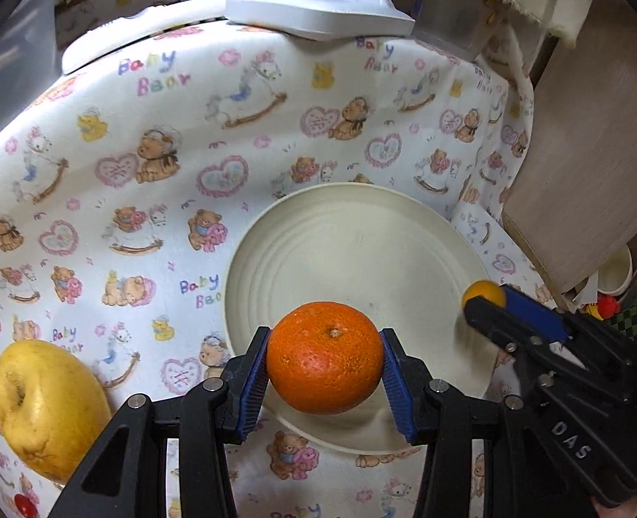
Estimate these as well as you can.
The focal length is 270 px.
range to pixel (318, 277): 18.6 centimetres
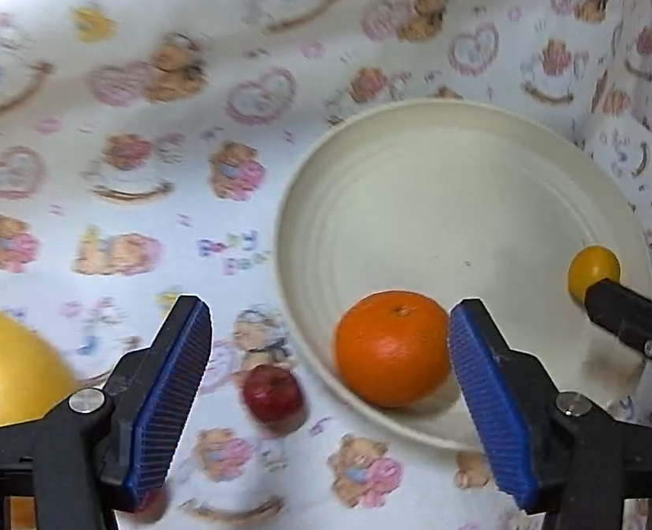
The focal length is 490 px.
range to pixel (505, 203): 25.5 centimetres
